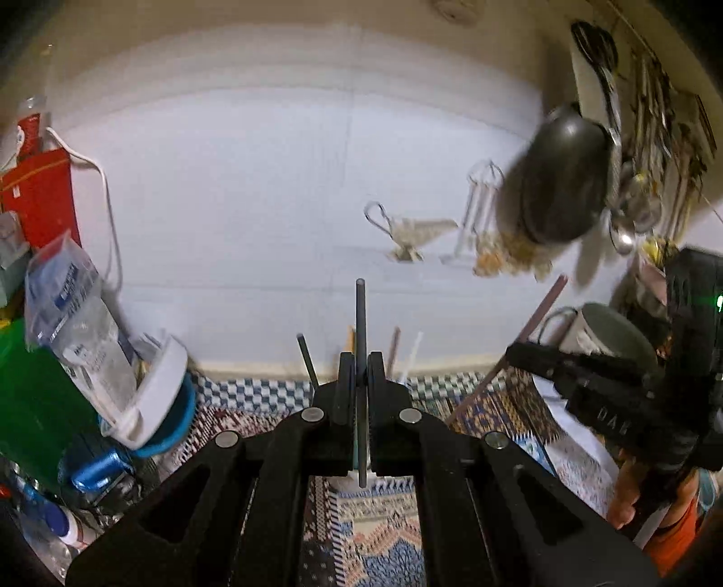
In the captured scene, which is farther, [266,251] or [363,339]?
[266,251]

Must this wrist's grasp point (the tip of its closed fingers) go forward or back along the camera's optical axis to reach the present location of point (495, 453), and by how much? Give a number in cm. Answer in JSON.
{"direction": "back", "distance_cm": 6.8}

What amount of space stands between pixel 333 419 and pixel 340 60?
32.5 cm

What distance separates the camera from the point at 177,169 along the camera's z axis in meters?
0.255

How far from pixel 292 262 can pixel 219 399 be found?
0.270 metres

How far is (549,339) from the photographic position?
0.544 m

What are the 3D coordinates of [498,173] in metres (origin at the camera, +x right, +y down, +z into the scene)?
(0.187, -0.161, 0.324)

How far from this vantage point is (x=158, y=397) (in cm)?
23.7

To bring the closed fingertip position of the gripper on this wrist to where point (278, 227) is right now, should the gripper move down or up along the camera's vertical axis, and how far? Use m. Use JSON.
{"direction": "up", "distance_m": 0.112}

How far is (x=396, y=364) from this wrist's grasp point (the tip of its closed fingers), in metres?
0.370

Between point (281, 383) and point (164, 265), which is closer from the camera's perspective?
point (164, 265)

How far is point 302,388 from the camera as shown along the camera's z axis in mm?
440

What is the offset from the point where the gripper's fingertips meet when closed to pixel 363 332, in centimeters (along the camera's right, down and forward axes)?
(0.1, -1.5, 0.1)

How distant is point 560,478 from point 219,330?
638 mm

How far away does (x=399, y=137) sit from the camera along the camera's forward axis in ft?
0.935

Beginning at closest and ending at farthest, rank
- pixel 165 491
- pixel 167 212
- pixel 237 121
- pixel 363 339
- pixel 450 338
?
pixel 165 491 → pixel 363 339 → pixel 237 121 → pixel 167 212 → pixel 450 338

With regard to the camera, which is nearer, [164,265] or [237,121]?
[237,121]

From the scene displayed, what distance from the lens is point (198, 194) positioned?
27.8cm

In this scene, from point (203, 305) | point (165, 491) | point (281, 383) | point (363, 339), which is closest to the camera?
point (165, 491)

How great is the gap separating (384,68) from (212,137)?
0.682 feet

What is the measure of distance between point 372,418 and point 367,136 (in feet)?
0.957

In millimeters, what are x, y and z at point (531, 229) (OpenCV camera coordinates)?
(240, -87, 334)

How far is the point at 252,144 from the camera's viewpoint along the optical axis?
0.262 m

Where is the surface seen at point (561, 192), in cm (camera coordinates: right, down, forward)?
(25.6, -12.6, 27.2)

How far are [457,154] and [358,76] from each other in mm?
153

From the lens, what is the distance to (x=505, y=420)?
43.7 centimetres

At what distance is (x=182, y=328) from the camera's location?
37.2 centimetres
